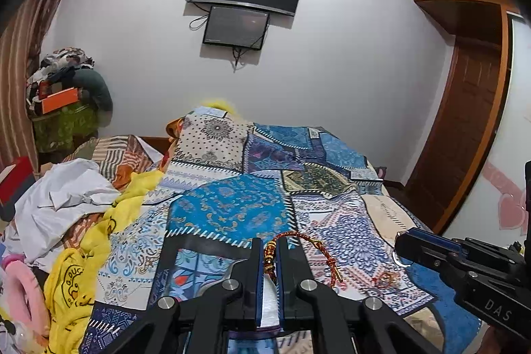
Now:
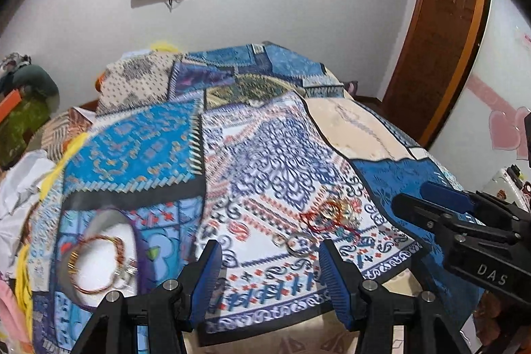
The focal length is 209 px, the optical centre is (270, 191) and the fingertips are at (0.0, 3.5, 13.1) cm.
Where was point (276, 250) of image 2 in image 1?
[361, 296]
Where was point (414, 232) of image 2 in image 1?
[429, 290]
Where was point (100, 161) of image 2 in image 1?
[212, 215]
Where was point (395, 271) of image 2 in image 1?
[418, 308]
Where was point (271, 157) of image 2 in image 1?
[354, 244]
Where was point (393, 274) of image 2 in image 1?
[417, 309]
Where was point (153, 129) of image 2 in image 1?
[252, 199]
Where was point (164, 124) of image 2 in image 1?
[261, 198]
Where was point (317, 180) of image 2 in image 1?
[378, 260]
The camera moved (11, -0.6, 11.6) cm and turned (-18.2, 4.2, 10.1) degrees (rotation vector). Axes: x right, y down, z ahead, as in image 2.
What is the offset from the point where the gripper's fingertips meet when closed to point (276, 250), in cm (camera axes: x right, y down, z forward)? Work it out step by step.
Same point in image 1: (361, 296)
Lens distortion: too large to triangulate
Depth by eye ≈ 14.7 cm
Right of the camera = (x − centre x) × depth / focal length = (276 − 270) × 14.7 / 209 = 0.4 cm
Down from the camera = (y − centre y) × depth / focal length = (250 − 191) × 14.7 / 209 = 4.1 cm
Offset = (right, down, depth) − fingertips = (0.4, 4.1, 14.7) − (0.0, 3.5, 13.1) = (0.4, 0.6, 1.6) cm
Between the fingers? maybe
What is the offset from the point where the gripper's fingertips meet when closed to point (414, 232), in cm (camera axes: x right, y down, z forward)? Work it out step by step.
Same point in image 1: (429, 290)
Lens distortion: too large to triangulate
Depth by eye ≈ 14.7 cm
Right of the camera ≈ 12.4 cm
Down from the camera ≈ 3.6 cm
Offset = (right, down, depth) − fingertips = (12.4, 3.6, 14.7) − (0.0, 3.5, 13.1) = (12.4, 0.1, 1.6) cm
Between the fingers? no
